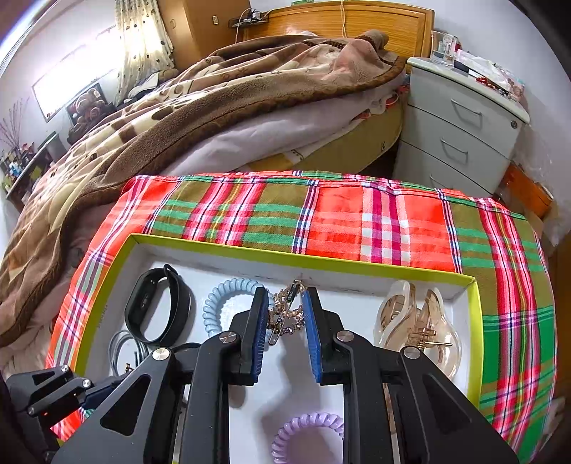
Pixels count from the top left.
- What depth would a depth sensor at the camera report for the spot at (285, 165)? Reply in plain English.
- Roughly 449 mm from the viewpoint.
- Let me know the depth of the brown blanket near (214, 107). Reply in plain English.
- About 367 mm.
- Which is nearest the camera out of the spot at (226, 195) and the spot at (410, 297)? Reply in plain English.
- The closer one is the spot at (410, 297).
- In the actual world, the brown blanket near (214, 107) is how far from the spot at (201, 338)? Reply in plain English.
- 415 mm
